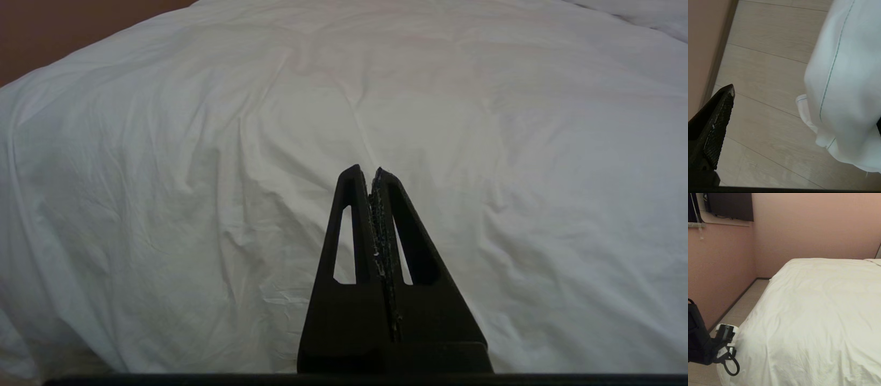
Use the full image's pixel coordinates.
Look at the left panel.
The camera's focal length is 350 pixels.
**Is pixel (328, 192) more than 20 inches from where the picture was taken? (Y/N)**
N

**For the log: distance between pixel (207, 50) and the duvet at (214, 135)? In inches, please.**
10.5

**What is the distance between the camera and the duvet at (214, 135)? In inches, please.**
15.9

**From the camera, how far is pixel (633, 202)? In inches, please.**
14.3

